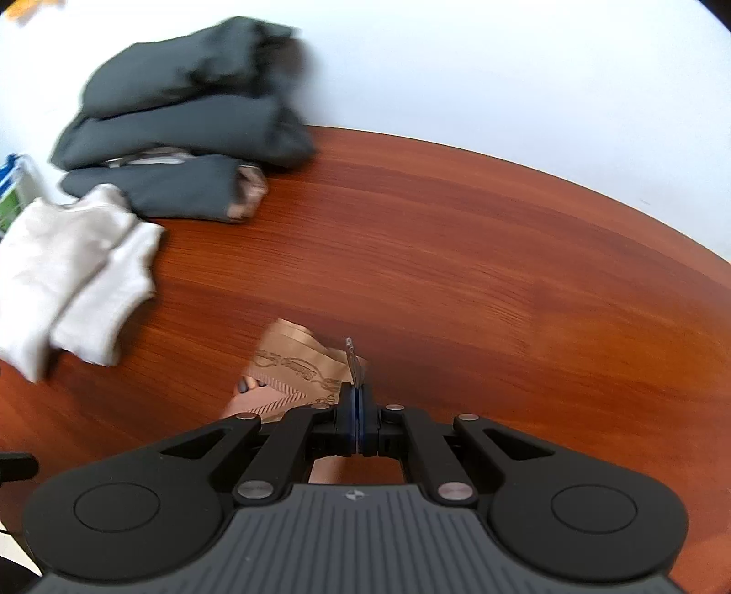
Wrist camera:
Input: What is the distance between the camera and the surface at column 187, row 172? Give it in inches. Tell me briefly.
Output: It's roughly 13.5 in from the lens.
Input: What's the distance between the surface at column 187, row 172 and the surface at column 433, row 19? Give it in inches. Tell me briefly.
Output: Straight line: 14.7 in.
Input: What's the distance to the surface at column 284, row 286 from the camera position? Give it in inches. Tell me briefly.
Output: About 12.3 in.
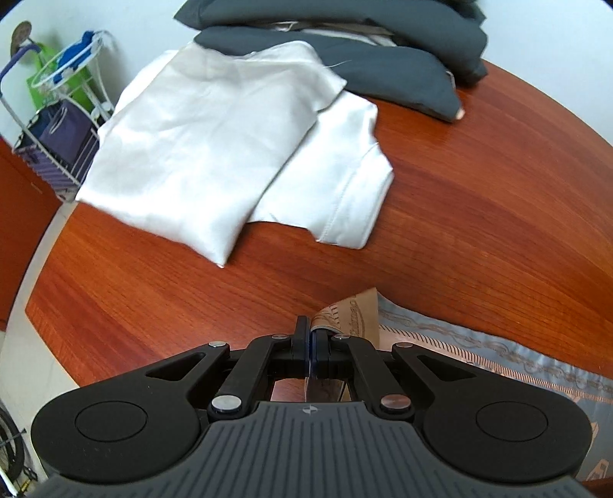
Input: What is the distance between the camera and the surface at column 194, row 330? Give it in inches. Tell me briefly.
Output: It's roughly 8.4 in from the lens.
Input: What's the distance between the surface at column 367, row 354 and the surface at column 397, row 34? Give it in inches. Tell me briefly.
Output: Straight line: 13.6 in.
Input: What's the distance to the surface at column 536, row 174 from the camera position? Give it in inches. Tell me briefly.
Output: About 10.6 in.
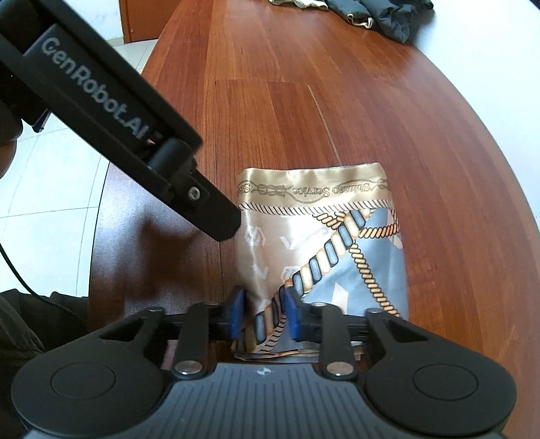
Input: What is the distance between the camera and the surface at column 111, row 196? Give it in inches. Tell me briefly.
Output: It's roughly 8.3 in from the lens.
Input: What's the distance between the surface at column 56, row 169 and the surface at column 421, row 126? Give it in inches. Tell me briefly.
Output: Straight line: 59.9 in.
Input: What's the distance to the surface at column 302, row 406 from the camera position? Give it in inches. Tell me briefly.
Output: About 1.7 in.
